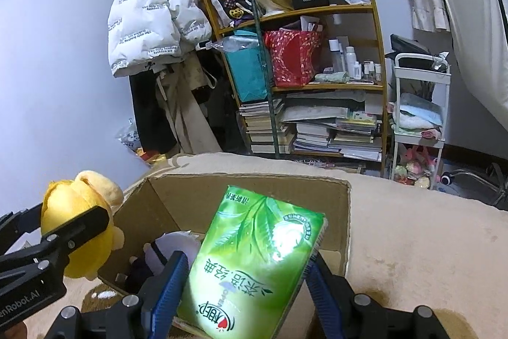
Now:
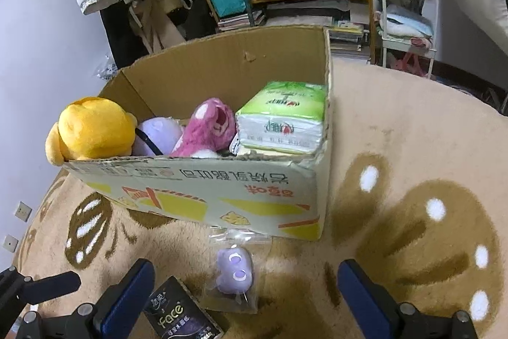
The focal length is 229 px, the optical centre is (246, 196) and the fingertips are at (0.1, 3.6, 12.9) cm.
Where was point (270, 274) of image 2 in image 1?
out of view
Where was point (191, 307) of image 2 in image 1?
out of view
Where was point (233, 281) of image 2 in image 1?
out of view
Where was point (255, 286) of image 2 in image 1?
out of view
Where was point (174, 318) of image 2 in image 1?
out of view
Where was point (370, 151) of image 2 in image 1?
[373, 287]
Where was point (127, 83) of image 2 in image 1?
[153, 192]
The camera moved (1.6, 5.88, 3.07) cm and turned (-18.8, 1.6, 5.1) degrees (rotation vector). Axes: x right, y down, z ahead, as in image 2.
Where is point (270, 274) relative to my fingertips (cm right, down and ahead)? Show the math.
Same point in image 1: out of view, so can't triangulate
Depth ≈ 17.5 cm
Right of the camera ≈ 1.9 cm
Down from the camera ≈ 6.3 cm
Offset = (right, down, depth) - fingertips = (1.9, 6.3, 17.5) - (0.1, 3.6, 12.9) = (1.8, 2.7, 4.6) cm
If I closed now, would that point be between the fingertips? no
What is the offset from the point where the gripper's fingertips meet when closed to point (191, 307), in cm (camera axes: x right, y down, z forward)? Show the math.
Same point in image 1: out of view, so can't triangulate
Depth ≈ 16.0 cm
Right of the camera ≈ -4.3 cm
Down from the camera ≈ 8.7 cm
Offset = (right, down, depth) - fingertips = (-4.3, 8.7, 16.0) - (0.1, 3.6, 12.9) = (-4.4, 5.1, 3.1) cm
If I closed now, would that point be between the fingertips? no
